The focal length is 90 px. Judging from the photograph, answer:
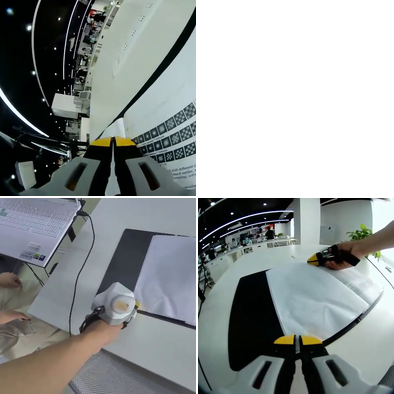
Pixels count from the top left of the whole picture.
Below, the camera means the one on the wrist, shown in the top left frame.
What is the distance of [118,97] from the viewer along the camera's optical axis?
0.176 m

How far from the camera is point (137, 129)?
8.3cm

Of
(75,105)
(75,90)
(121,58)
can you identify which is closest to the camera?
(121,58)

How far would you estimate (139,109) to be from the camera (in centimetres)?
8.4

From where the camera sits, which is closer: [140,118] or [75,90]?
[140,118]

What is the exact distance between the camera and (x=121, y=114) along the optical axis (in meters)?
0.146

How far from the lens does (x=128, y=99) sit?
0.132 meters

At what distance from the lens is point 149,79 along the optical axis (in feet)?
0.290

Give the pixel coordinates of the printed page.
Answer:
(189, 122)

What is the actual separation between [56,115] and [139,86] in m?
5.572

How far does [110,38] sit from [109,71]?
0.757 ft

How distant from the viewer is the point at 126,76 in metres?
0.152

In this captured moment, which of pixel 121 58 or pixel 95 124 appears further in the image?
pixel 95 124

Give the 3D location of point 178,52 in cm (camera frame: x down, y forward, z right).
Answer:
(-4.5, 4.5, 7.2)

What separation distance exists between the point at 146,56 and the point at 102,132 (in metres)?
0.231

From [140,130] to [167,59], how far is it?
80mm

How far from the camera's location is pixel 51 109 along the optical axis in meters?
4.422

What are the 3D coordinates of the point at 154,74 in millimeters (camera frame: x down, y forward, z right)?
(-28, 80, 63)
